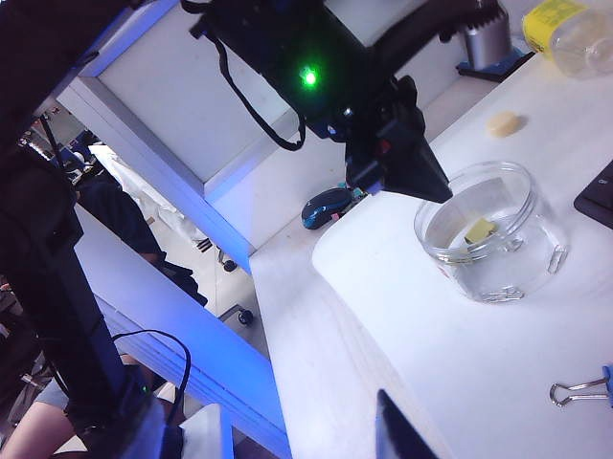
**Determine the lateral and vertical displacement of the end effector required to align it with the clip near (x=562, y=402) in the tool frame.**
right by 6.3 in, down by 5.9 in

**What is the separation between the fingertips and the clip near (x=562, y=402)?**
approx. 9.7 in

